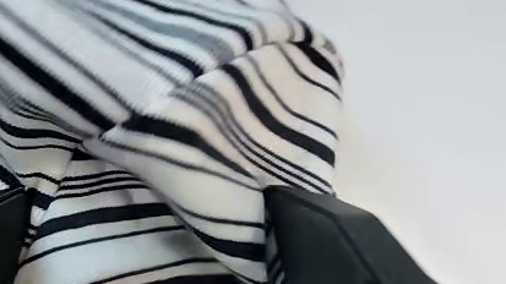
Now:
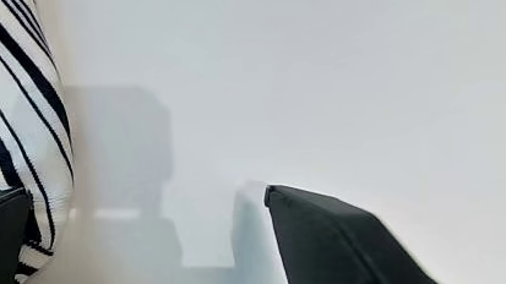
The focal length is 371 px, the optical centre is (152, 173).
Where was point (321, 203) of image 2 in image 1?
on the gripper
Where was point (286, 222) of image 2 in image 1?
on the gripper
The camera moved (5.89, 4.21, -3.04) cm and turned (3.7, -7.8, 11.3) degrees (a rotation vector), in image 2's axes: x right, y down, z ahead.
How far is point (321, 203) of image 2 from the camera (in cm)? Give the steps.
In image 1: it moves with the camera, so can't triangulate
Depth ≈ 8.1 cm
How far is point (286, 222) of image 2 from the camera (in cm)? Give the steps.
In image 1: it moves with the camera, so can't triangulate
Depth ≈ 9.4 cm
